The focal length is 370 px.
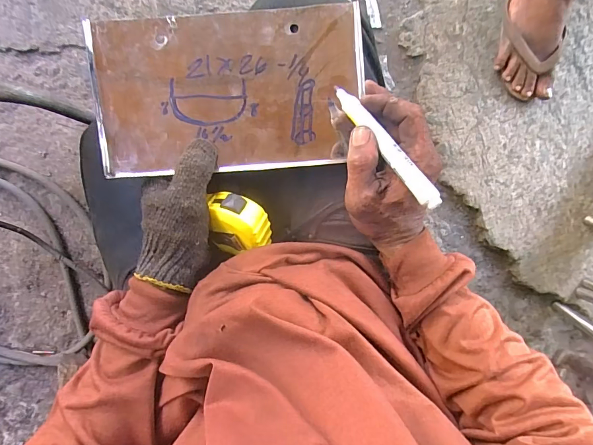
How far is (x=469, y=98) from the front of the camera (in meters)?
0.67

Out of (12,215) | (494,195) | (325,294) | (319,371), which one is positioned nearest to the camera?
(319,371)

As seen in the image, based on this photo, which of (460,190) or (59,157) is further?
(460,190)

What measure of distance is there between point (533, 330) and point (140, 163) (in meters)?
0.82

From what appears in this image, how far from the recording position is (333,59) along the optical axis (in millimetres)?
337

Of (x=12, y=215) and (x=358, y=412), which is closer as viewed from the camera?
(x=358, y=412)

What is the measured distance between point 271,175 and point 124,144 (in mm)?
136

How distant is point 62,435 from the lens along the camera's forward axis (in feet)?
0.90

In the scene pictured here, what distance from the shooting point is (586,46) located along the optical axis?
27.18 inches

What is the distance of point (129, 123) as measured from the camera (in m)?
0.33

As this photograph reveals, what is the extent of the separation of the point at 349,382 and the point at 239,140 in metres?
0.22

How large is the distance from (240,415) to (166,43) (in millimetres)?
312

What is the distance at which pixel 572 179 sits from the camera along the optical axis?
2.353ft

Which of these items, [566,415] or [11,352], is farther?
[11,352]

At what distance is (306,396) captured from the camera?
262 mm

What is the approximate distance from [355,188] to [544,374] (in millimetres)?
213

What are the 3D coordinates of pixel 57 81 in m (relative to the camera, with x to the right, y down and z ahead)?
(-0.391, -0.231, 0.591)

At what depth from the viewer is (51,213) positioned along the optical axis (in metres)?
0.60

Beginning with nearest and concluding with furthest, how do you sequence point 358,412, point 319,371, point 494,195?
point 358,412 → point 319,371 → point 494,195

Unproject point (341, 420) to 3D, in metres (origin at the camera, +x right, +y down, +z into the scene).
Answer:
(0.029, 0.130, 0.241)

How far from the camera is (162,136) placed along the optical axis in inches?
12.97

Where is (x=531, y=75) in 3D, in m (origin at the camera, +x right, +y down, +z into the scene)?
(0.399, -0.249, 0.645)

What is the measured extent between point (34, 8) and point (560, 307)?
1.08 m
